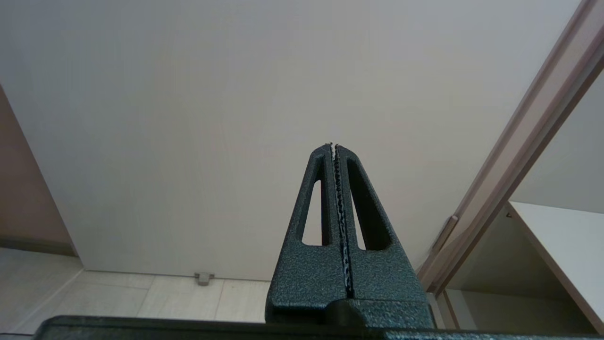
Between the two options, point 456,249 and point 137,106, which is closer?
point 137,106

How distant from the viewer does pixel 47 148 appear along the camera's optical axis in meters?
0.529

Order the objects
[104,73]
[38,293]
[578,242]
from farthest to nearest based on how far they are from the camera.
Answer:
[38,293]
[578,242]
[104,73]

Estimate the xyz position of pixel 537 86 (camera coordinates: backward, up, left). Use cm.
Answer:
(-50.7, 14.7, -40.0)

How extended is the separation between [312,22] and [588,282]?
62.9 cm

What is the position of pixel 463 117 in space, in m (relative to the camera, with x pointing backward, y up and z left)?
(-0.543, 0.100, -0.289)

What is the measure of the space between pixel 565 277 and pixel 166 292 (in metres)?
0.865

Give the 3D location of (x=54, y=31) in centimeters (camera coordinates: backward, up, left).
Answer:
(-42.0, 20.1, 35.3)

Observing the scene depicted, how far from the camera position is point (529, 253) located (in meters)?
0.718

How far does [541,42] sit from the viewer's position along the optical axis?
464 millimetres

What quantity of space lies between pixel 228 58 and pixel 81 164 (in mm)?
351

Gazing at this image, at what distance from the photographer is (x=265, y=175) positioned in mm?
600

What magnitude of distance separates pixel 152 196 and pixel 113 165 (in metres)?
0.093

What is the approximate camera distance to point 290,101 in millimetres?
507

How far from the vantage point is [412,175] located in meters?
0.623

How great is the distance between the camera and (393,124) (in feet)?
1.789

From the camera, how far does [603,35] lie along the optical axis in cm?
44.2

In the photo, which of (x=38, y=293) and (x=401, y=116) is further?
(x=38, y=293)

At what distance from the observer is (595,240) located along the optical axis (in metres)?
0.573

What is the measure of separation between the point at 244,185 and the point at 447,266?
582mm

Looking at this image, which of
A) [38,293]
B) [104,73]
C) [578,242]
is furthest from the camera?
[38,293]

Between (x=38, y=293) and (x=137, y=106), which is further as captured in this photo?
(x=38, y=293)

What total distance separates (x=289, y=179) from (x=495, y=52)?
415 mm
